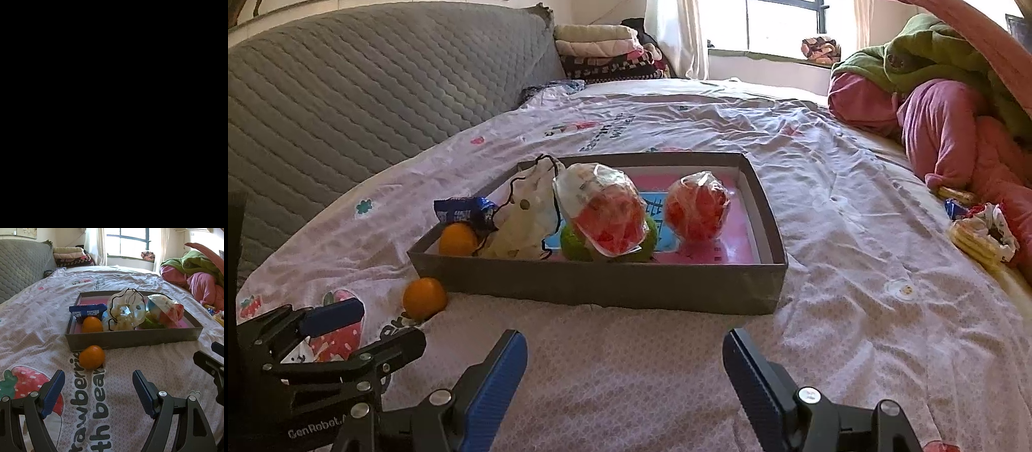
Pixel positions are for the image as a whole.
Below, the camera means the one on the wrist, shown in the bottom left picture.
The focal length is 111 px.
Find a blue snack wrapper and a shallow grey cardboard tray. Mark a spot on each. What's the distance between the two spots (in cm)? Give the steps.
Blue snack wrapper: at (88, 310), depth ~ 19.4 cm
Shallow grey cardboard tray: at (130, 339), depth ~ 17.8 cm
Offset in the image plane ~ 8.8 cm
Depth offset = 19.4 - 17.8 = 1.6 cm
Distance = sqrt(offset in the image plane**2 + depth offset**2) = sqrt(8.8**2 + 1.6**2) = 8.9 cm
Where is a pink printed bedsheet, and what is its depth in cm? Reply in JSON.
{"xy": [30, 334], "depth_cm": 21.3}
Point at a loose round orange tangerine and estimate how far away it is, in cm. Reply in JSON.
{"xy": [91, 357], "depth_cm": 14.8}
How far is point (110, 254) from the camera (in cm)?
218.1
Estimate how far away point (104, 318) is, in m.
0.209
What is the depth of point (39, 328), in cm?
23.0
